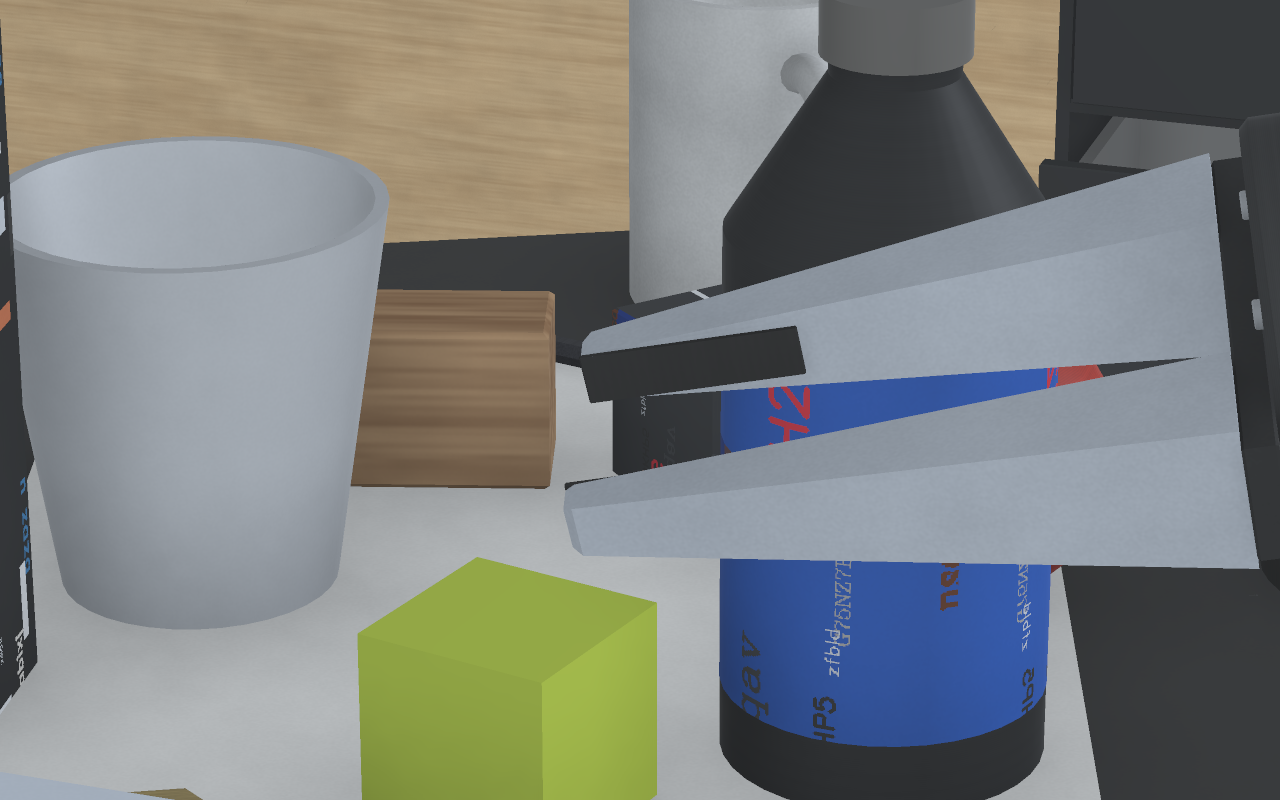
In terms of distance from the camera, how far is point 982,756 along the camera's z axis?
87.9 cm

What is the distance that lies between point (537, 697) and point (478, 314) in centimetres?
20.2

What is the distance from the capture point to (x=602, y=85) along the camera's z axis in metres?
3.50

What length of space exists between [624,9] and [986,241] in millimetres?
2716

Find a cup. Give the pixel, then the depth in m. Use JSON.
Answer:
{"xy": [196, 368], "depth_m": 0.925}

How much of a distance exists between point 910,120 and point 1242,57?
1812mm

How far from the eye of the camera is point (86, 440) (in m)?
0.94

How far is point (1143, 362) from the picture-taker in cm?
105.6

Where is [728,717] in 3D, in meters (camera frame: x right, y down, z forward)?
(0.018, 0.064, 0.896)

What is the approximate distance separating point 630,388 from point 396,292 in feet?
0.87

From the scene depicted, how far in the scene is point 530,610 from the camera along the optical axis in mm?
867

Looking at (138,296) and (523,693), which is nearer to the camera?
(523,693)

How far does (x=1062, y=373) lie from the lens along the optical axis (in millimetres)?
944

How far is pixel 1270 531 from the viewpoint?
2.334ft

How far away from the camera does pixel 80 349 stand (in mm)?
928

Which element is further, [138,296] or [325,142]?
[325,142]

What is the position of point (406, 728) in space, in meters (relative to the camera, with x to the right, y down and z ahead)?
(-0.045, 0.063, 0.858)
